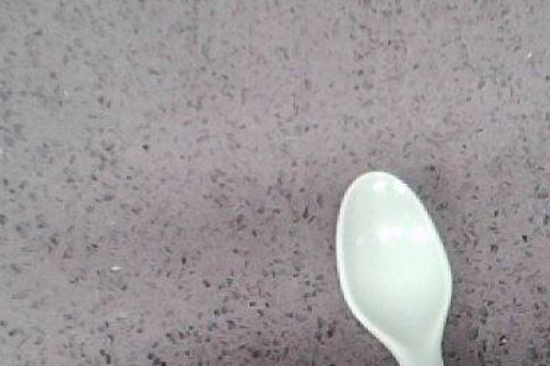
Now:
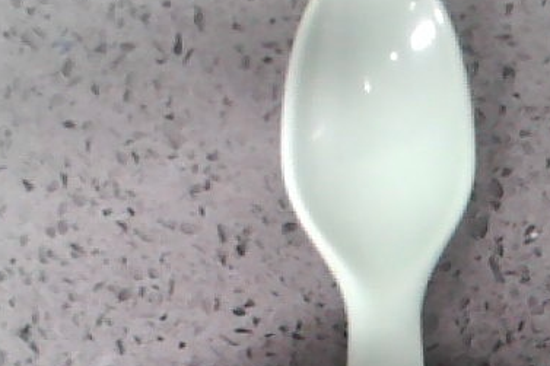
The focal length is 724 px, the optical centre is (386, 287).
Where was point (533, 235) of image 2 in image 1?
[504, 341]
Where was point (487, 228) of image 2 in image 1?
[478, 334]
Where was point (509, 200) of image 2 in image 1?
[491, 319]
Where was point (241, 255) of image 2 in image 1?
[330, 337]
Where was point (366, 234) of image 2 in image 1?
[410, 328]
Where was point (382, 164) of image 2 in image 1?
[422, 290]
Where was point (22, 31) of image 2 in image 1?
[217, 197]
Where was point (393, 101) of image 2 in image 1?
[430, 256]
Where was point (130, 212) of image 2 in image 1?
[266, 305]
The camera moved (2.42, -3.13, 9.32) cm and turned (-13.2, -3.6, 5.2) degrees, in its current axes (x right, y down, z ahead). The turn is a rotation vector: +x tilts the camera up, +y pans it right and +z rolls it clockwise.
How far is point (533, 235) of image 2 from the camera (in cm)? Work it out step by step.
In image 1: (504, 341)
Lens distortion: small
Without the rotation = (504, 341) rotated by (13.2, 3.6, -5.2) degrees = (550, 160)
Parallax in y = 160 - 235 = -75 px
Pixels from centre = 160 - 287 = -127 px
Depth = (focal length * move down - pixels from centre * move ahead) / parallax = (724 * (-3.13) - (-127) * 9.32) / (-75) = (-2266.12 - (-1183.64)) / (-75) = -1082.48 / (-75) = 14.4 cm
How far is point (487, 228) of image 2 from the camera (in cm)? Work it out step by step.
In image 1: (478, 334)
Lens distortion: small
Without the rotation = (478, 334) rotated by (13.2, 3.6, -5.2) degrees = (523, 155)
Parallax in y = 155 - 228 = -73 px
Pixels from centre = 155 - 287 = -132 px
Depth = (focal length * move down - pixels from centre * move ahead) / parallax = (724 * (-3.13) - (-132) * 9.32) / (-73) = (-2266.12 - (-1230.24)) / (-73) = -1035.88 / (-73) = 14.2 cm
